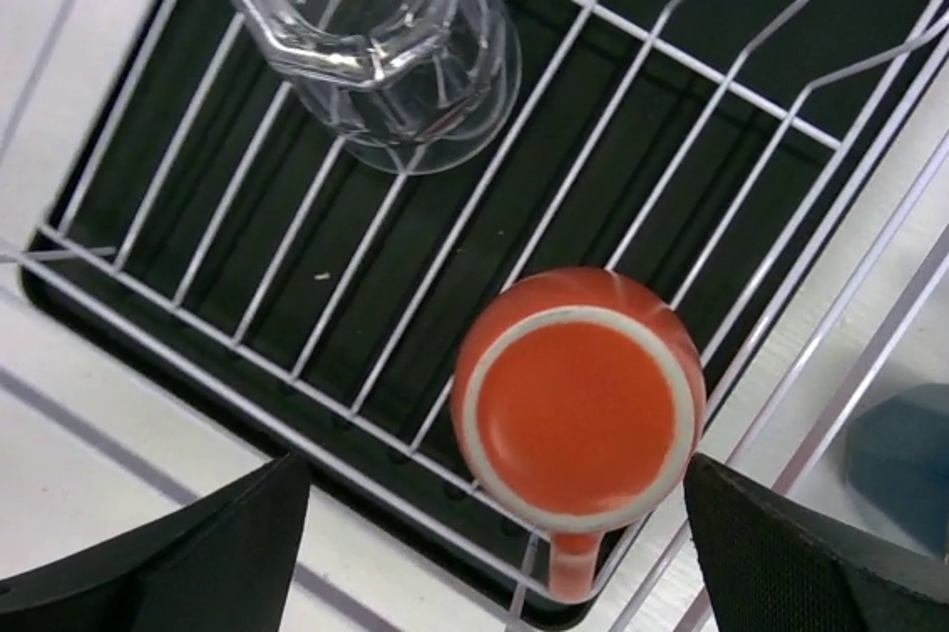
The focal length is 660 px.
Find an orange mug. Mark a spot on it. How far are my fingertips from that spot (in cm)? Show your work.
Where the fingertips would meet: pixel (490, 440), depth ≈ 14.9 cm
Orange mug: pixel (576, 402), depth ≈ 16.5 cm
Ahead = object depth − fingertip depth = 16.5 − 14.9 = 1.6 cm
Right of the fingertips ≈ 2.1 cm
Down from the fingertips ≈ -0.8 cm
Total distance = √(ahead² + right² + down²) = √(1.6² + 2.1² + (-0.8)²) = 2.8 cm
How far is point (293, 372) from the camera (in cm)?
29.7
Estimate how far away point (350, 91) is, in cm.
18.4
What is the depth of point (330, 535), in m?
0.337
